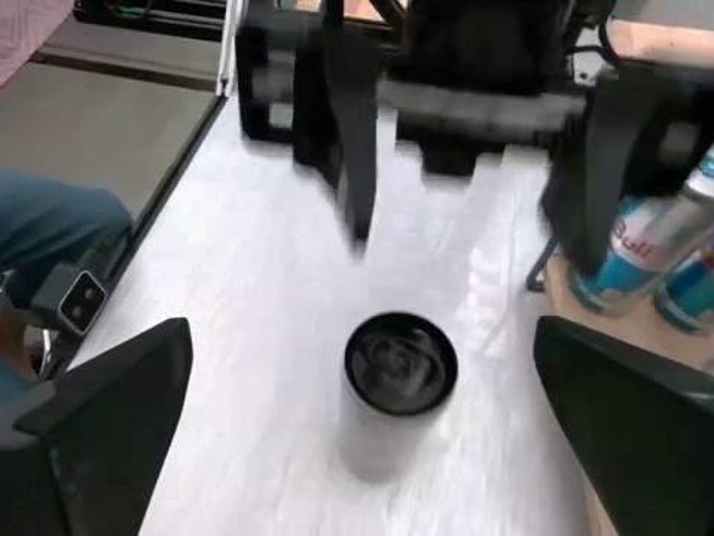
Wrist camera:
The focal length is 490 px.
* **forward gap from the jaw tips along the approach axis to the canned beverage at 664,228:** 0.180 metres
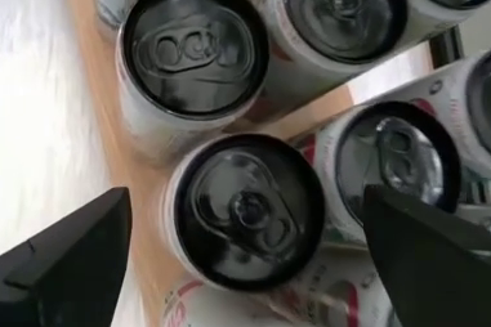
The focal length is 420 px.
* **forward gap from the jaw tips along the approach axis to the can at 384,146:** 0.053 metres
